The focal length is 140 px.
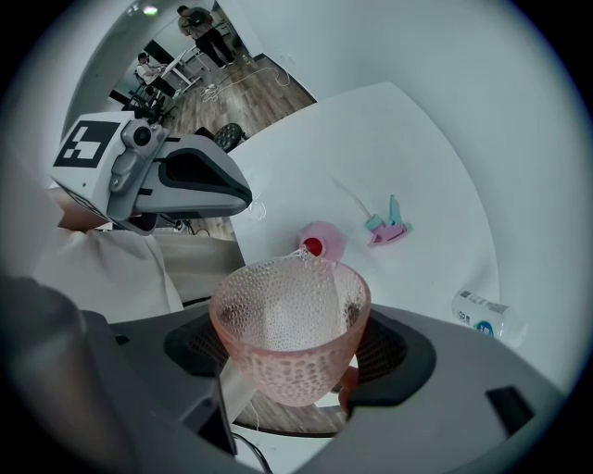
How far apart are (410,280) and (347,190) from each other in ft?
0.754

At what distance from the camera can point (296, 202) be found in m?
0.304

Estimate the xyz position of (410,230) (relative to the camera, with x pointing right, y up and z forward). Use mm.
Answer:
(236, 9, 238)

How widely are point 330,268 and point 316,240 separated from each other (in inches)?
2.37

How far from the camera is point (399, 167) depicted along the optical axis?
24.7 cm

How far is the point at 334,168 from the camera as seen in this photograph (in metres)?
0.286

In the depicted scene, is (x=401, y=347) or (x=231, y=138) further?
(x=231, y=138)

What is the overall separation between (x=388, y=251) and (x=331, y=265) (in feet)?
0.765

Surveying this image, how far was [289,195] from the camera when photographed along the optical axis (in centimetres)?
30.9

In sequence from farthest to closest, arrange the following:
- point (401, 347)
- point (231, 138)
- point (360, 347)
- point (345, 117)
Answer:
point (231, 138)
point (345, 117)
point (360, 347)
point (401, 347)

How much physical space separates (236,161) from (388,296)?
1.641 ft

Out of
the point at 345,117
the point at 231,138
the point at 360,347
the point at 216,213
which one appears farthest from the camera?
the point at 231,138

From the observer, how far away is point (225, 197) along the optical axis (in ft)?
0.379

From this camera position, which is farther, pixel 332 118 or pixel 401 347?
pixel 332 118

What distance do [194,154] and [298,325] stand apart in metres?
0.174

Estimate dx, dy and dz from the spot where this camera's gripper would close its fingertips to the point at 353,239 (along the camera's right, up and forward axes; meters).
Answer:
(0.125, 0.045, 0.163)

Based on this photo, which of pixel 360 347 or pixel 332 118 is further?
pixel 332 118

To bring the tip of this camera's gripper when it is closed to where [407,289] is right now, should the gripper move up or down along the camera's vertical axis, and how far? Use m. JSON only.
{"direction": "down", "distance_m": 0.058}

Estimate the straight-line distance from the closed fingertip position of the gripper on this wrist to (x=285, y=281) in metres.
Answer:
0.024

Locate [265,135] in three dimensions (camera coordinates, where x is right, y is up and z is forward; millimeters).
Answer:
(-80, 277, 337)

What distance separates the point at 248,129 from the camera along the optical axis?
4.208 ft

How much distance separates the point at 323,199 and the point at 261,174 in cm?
16.8

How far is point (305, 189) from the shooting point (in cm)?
30.1

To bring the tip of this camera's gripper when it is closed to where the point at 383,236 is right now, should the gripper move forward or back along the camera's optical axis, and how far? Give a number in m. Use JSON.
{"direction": "forward", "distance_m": 0.136}

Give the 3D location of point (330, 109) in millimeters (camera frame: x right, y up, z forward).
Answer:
(95, 334, 293)

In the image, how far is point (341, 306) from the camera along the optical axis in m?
0.083

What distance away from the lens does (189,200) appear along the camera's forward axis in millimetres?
101
